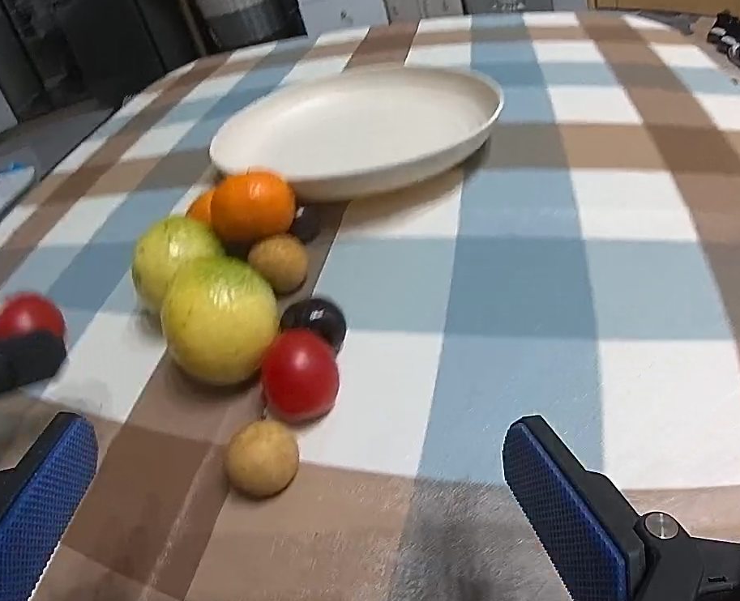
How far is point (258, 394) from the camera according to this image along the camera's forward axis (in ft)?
0.671

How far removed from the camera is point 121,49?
6.560 feet

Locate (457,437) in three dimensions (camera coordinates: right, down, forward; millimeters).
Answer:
(33, 50, 176)

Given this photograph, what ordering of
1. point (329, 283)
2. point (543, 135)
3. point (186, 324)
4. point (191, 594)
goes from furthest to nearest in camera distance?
1. point (543, 135)
2. point (329, 283)
3. point (186, 324)
4. point (191, 594)

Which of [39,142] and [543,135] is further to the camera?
[39,142]

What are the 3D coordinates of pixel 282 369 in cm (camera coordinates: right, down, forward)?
(-3.2, 2.6, 18.1)

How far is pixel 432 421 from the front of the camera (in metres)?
0.182

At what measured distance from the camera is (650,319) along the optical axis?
193mm

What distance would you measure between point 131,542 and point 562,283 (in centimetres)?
21.3

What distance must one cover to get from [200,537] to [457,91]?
1.112 ft

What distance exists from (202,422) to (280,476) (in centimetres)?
5.4

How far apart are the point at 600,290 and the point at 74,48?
2.774 metres

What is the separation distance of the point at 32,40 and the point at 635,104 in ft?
10.475

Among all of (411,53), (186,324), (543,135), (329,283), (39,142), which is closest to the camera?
(186,324)

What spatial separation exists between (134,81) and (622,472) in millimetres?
2623

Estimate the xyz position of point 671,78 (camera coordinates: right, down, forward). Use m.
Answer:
(0.278, -0.191, 0.354)

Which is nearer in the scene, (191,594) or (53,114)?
(191,594)

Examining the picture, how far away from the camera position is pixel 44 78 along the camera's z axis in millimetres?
2371

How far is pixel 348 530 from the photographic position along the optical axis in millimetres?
157

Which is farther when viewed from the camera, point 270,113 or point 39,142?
point 39,142

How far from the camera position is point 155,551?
0.158 meters

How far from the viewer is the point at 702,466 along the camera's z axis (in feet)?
0.469

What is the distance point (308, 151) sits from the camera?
13.53 inches
